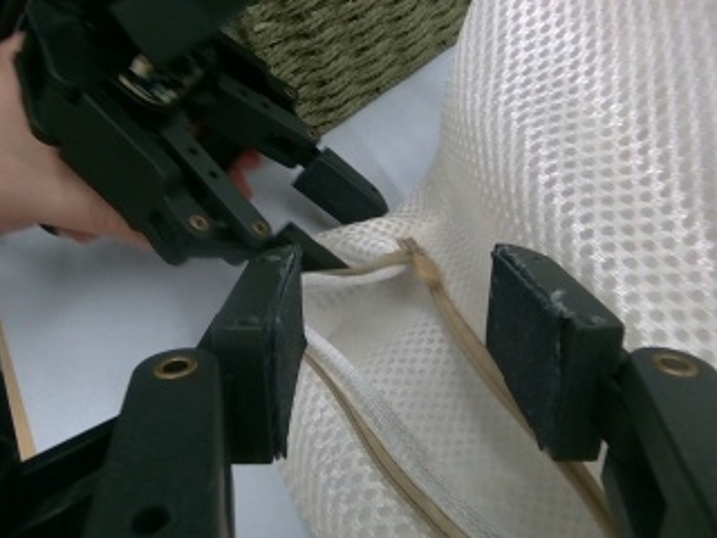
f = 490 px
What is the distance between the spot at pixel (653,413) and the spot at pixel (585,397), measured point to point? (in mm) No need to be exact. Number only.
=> 15
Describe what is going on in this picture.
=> Two black grippers, one of them held by a person's hand, are at a white mesh fabric item with tan edging, with a woven greenish object behind it on a pale surface.
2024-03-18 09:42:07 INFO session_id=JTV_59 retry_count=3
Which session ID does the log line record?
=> JTV_59
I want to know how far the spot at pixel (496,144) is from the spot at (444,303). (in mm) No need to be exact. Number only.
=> 60
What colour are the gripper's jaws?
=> The gripper's jaws are black.
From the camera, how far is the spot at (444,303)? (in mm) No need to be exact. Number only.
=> 179
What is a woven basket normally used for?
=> A woven basket is normally used for holding or carrying things.
